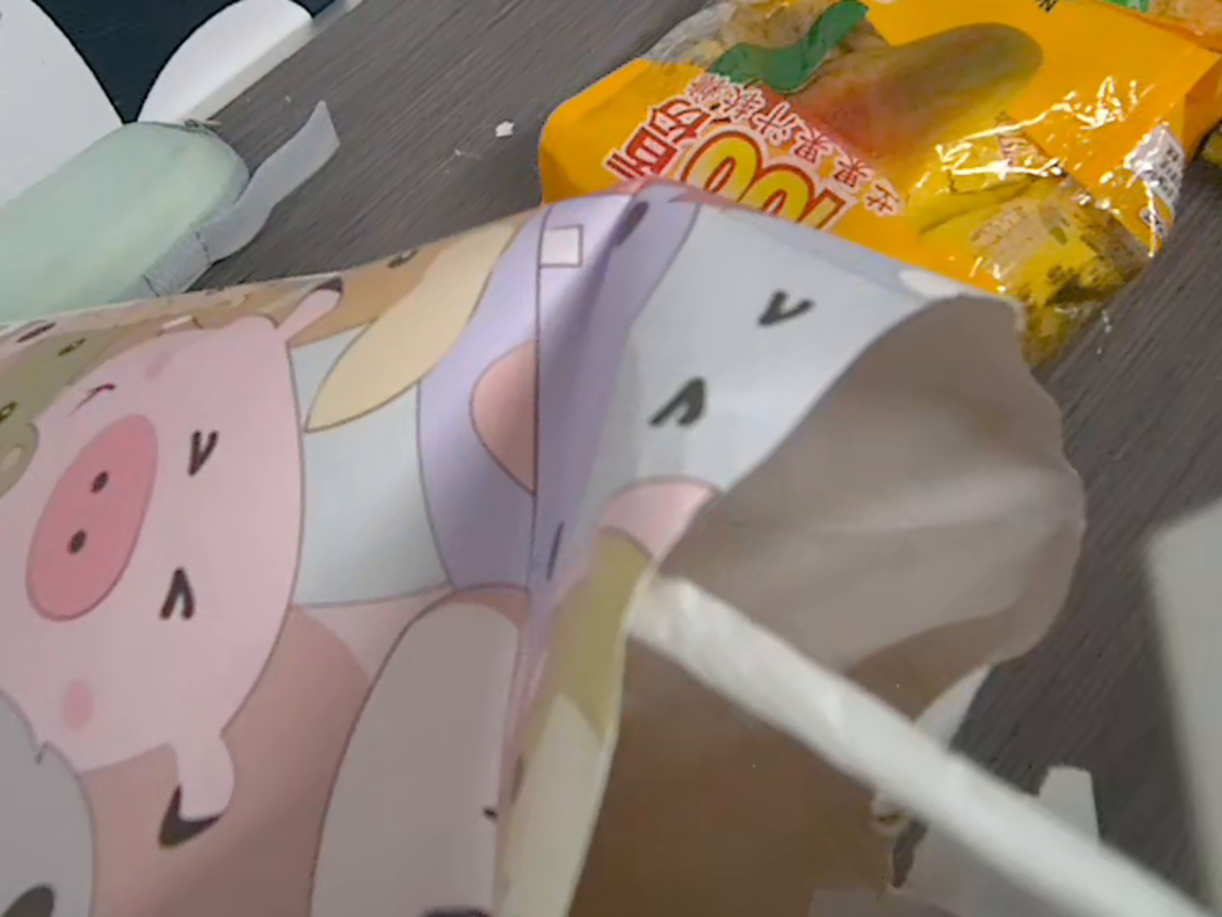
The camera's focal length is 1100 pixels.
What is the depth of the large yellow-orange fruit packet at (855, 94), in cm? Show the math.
Physical span ≈ 14.5 cm
Edge pixels: (670, 34), (1175, 198)
Span in the image = √((1175 − 670)² + (198 − 34)²) = 531 px
Distance from the camera = focal length × physical span / span in the image = 1100 × 14.5 / 531 = 30.0 cm
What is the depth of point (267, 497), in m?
0.14
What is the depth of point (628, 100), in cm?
31.9
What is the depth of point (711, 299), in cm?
11.0
